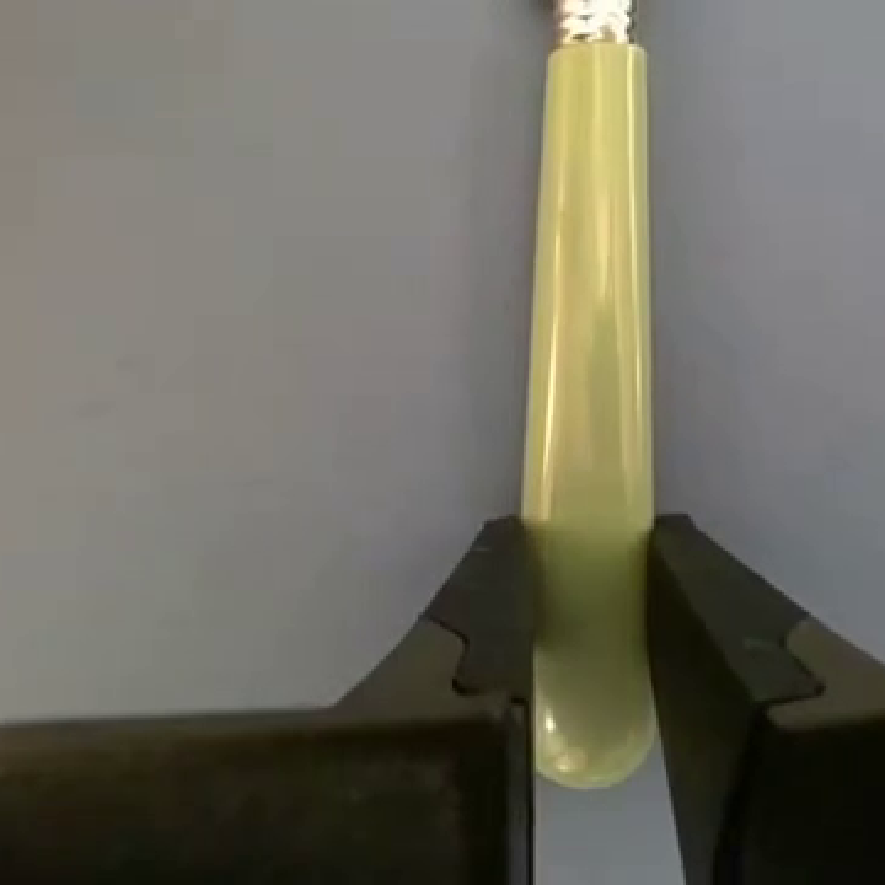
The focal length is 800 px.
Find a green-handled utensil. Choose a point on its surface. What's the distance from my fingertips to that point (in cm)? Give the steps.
Where the fingertips would meet: pixel (581, 574), depth ~ 10.9 cm
Green-handled utensil: pixel (591, 296), depth ~ 9.6 cm
Ahead = object depth - fingertip depth = 9.6 - 10.9 = -1.3 cm
Right of the fingertips ~ 0.0 cm
Down from the fingertips ~ -3.6 cm
Straight-line distance = sqrt(ahead**2 + right**2 + down**2) = sqrt((-1.3)**2 + 0.0**2 + (-3.6)**2) = 3.8 cm
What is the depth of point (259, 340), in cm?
10.1
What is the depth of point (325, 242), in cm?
10.0
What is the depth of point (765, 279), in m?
0.099
